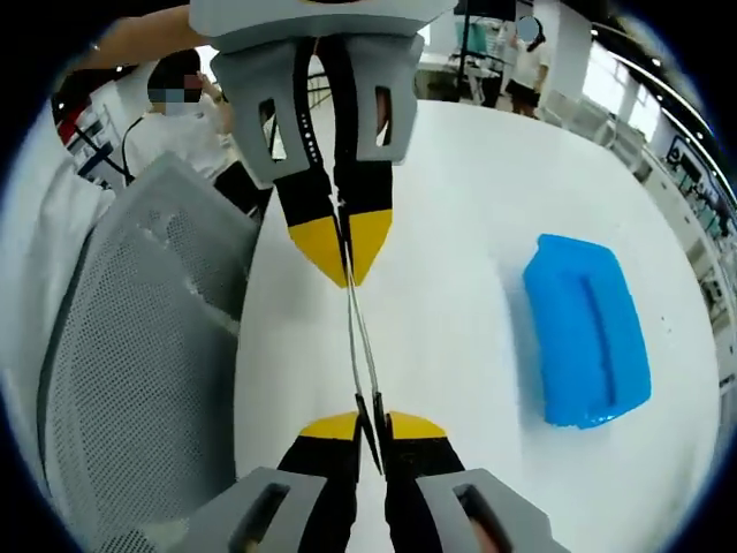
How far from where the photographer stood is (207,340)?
19.5 cm

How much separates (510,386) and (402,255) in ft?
0.509

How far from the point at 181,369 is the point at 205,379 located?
0.028 metres

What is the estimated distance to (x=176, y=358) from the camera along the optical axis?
160mm

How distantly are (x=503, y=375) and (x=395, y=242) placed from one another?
160mm

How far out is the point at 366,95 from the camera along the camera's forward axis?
7.3cm

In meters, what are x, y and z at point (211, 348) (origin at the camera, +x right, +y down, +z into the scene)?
(-0.155, 0.050, 0.197)

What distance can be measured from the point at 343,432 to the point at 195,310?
196 mm

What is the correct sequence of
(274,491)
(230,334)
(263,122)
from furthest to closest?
(230,334)
(263,122)
(274,491)

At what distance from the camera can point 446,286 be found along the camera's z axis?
0.698ft

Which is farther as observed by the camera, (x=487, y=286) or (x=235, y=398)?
(x=487, y=286)

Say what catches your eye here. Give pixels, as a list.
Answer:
- tweezers (356, 335)
- white mesh chair (127, 335)

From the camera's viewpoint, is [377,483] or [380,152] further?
[377,483]

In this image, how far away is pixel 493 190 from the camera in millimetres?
280

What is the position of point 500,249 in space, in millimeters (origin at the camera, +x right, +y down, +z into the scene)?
(138, -50, 231)

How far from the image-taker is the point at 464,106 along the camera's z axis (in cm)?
46.9

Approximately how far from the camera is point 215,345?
202 mm

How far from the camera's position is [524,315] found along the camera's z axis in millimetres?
194
